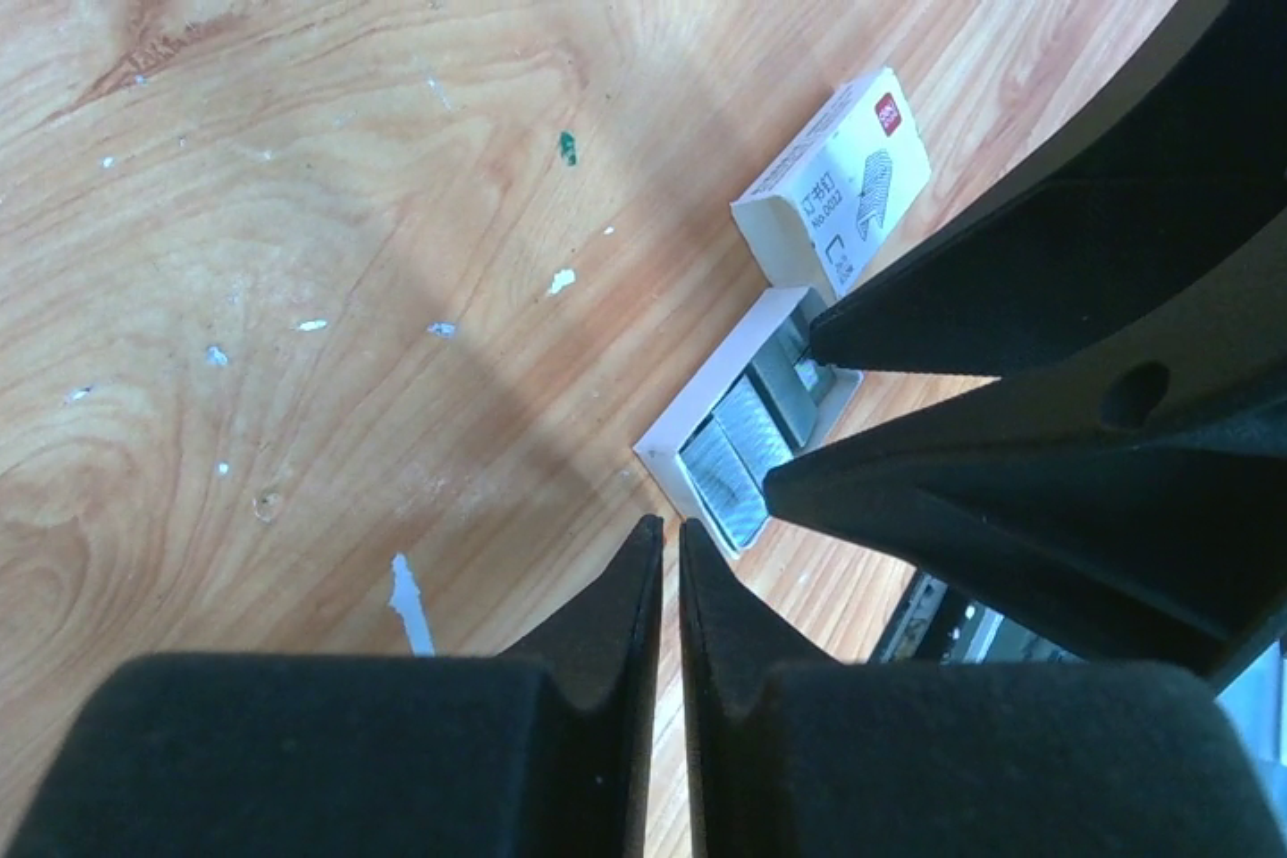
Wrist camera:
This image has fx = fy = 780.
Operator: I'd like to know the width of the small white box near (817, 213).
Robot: 3 cm
